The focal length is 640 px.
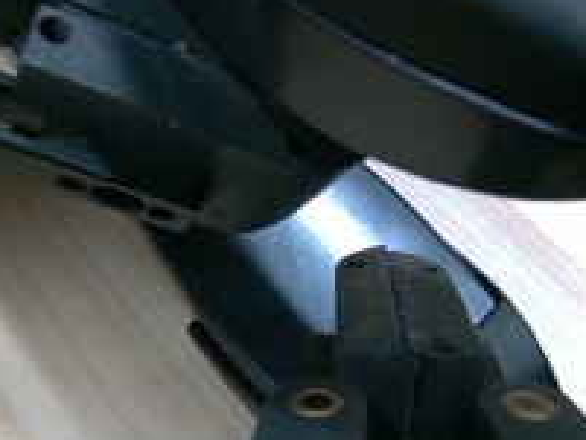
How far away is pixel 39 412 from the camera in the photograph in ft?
0.398

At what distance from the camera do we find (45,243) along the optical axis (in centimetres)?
14.1

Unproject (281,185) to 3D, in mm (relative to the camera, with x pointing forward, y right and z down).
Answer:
(90, -1, -5)

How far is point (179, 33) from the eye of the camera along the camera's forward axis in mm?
88

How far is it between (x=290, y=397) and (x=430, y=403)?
0.053 feet

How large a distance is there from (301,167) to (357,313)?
0.070ft

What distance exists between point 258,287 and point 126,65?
51 millimetres

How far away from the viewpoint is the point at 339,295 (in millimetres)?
89

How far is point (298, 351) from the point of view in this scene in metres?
0.092

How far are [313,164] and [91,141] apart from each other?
0.096 feet

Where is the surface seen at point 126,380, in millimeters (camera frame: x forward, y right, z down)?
(124, -32, 32)

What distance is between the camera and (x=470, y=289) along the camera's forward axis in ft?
0.368

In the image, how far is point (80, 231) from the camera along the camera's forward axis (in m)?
0.143

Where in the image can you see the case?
(532,50)

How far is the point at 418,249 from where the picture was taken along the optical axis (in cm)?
11.3

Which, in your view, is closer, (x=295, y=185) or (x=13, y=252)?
(x=295, y=185)

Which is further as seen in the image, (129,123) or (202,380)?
(202,380)
